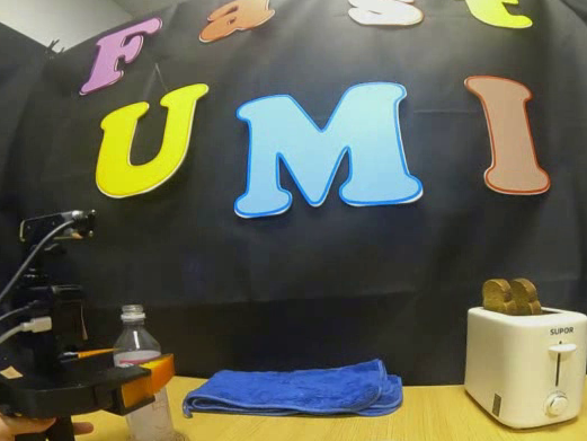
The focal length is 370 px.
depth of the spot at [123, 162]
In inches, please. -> 30.5 in
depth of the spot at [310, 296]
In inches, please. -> 24.9 in
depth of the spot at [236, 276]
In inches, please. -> 26.5 in
